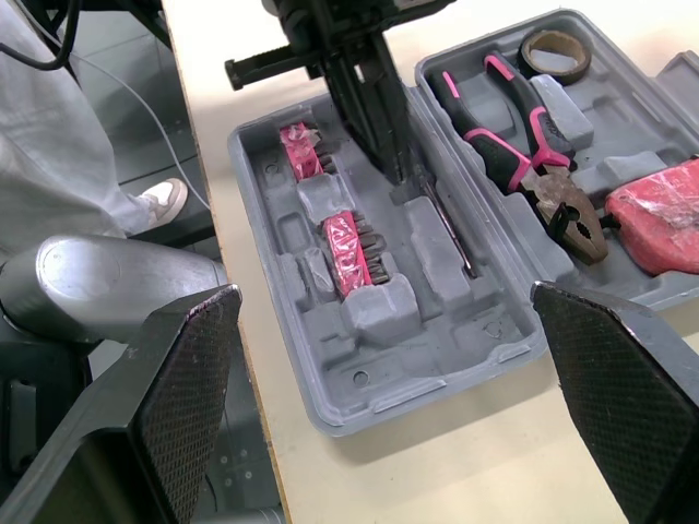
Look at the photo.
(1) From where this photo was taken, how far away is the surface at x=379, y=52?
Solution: 20.0 cm.
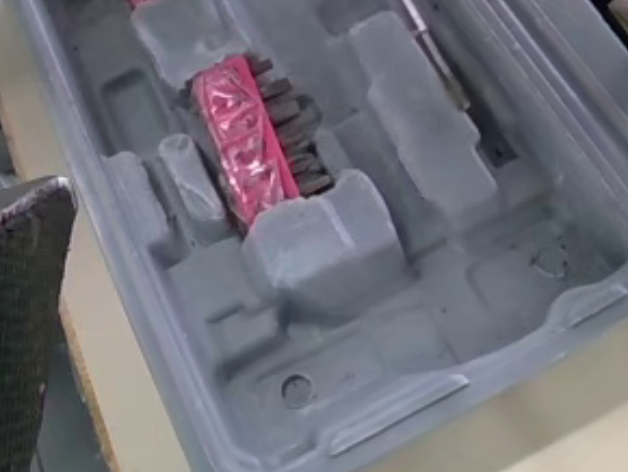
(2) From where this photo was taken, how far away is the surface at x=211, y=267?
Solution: 22.1 cm.
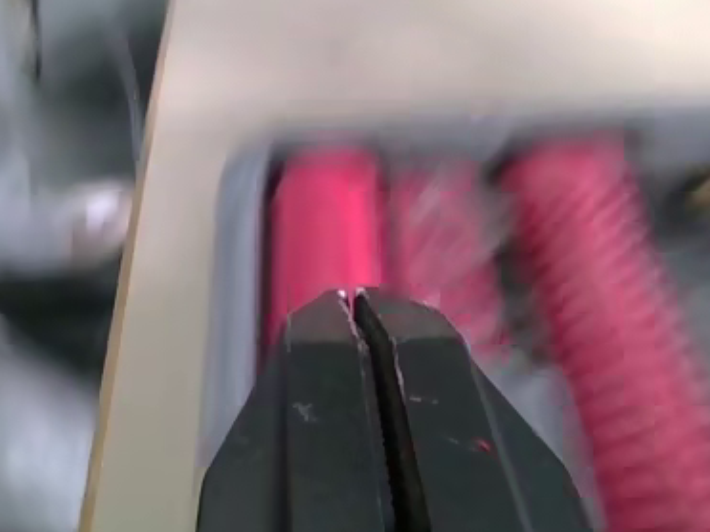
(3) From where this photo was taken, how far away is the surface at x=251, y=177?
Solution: 15.2 cm.
